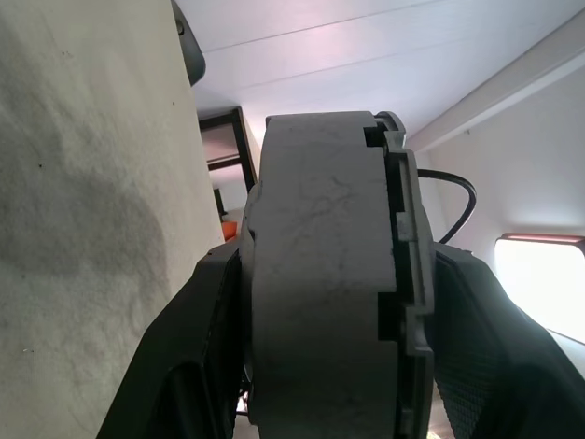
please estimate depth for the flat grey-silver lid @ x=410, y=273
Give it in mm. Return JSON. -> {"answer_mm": 72}
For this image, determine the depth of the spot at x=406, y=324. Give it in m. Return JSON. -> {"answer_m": 0.068}
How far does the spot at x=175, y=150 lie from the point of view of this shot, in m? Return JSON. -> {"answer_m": 0.487}
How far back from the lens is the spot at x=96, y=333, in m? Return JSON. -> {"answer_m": 0.208}
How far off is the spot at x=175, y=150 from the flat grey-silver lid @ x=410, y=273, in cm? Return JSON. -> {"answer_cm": 46.2}
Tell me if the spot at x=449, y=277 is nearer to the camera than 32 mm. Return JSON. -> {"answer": false}
